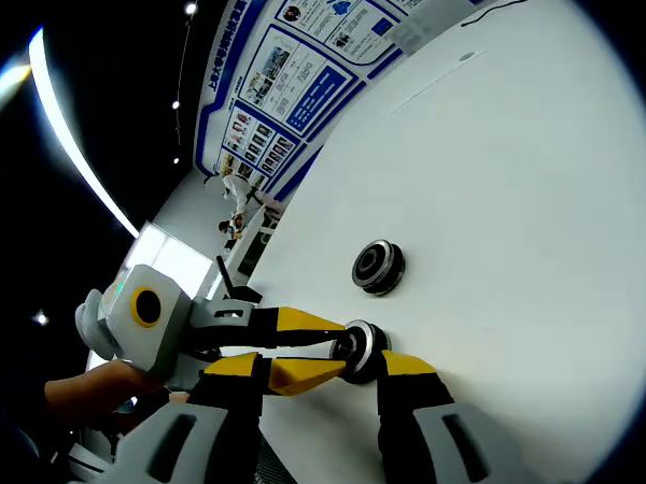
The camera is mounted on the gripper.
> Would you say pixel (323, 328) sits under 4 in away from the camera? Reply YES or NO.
NO
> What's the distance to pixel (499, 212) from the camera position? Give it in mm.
Roughly 113 mm from the viewpoint.
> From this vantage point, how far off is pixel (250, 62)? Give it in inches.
About 73.5 in.
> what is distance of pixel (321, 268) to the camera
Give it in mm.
290 mm, roughly.
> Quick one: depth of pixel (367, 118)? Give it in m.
0.560 m from the camera.
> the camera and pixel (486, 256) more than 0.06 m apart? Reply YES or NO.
YES
